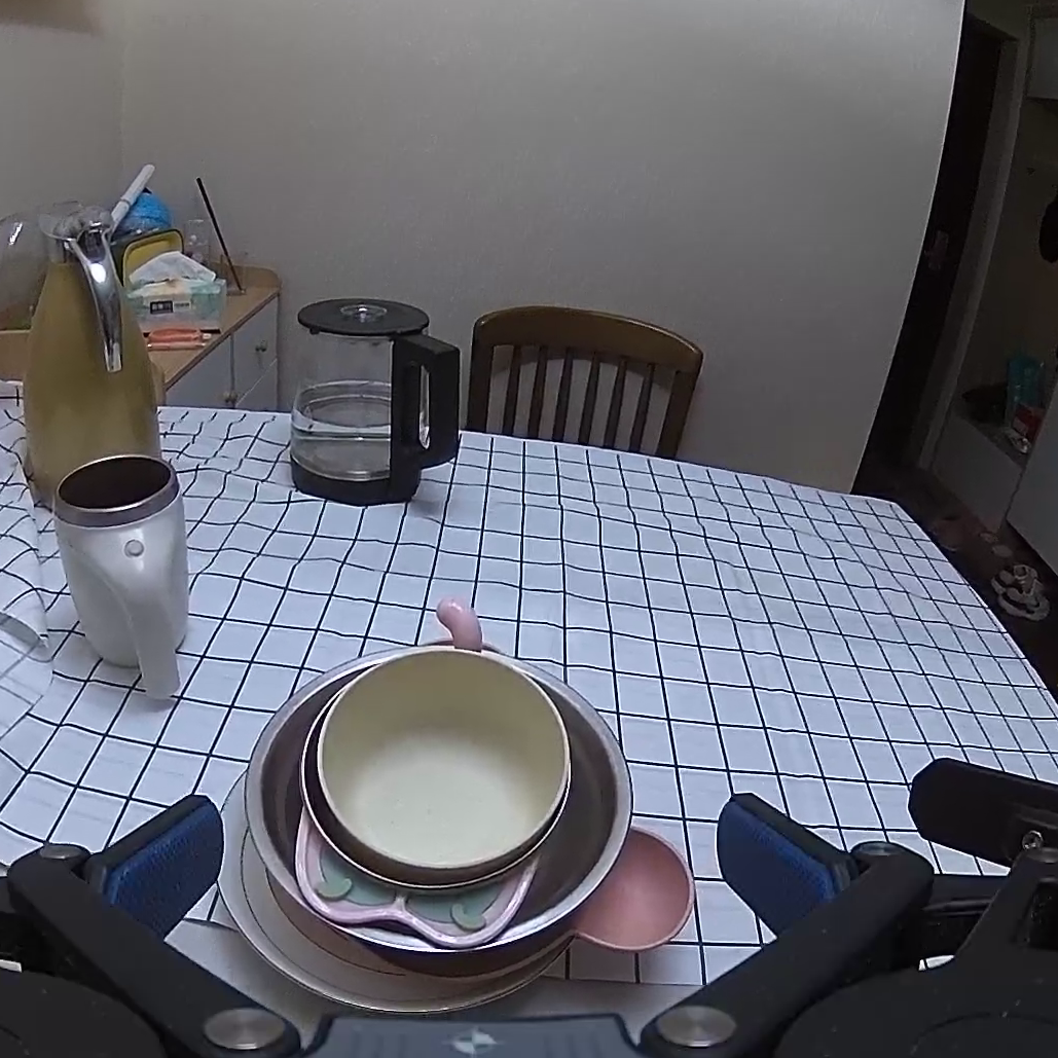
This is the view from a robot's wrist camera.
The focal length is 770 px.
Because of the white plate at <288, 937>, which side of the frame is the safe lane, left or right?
Right

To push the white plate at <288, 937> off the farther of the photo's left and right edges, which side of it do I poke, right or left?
Left

